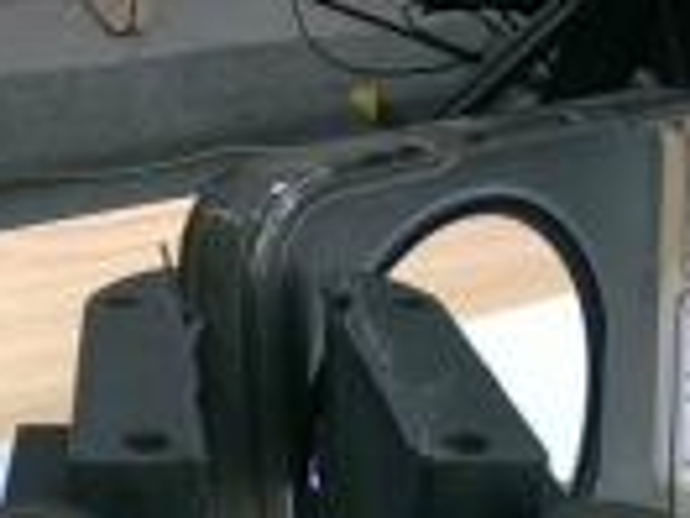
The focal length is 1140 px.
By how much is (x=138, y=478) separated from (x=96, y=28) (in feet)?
5.841

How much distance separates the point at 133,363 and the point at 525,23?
158.8 cm

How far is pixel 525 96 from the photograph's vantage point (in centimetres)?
164.2

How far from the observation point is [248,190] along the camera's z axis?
109mm

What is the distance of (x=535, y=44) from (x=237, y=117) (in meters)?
0.425

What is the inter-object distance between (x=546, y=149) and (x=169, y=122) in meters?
1.524

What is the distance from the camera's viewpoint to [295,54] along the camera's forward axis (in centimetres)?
184.2

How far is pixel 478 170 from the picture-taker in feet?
0.398

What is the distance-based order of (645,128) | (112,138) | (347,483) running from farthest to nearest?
(112,138)
(645,128)
(347,483)

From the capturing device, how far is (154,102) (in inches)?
65.05

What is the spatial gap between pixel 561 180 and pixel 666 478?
0.139 ft

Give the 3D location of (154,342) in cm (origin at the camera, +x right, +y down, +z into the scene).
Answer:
(-1.6, 0.7, 9.5)

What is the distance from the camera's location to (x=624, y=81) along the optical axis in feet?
5.205

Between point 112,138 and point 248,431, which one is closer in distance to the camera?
point 248,431

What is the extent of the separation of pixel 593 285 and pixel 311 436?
4.3cm

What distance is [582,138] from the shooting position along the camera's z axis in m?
0.129

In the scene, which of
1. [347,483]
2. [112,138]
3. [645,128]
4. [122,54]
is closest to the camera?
[347,483]

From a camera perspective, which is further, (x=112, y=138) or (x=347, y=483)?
(x=112, y=138)

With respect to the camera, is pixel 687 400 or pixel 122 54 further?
pixel 122 54

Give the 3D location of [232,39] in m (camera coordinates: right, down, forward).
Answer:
(-0.185, -0.354, 1.838)

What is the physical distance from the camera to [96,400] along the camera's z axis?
0.085 metres

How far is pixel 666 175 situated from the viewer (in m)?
0.136

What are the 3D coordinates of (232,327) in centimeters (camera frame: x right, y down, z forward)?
(-1.1, 0.6, 10.5)
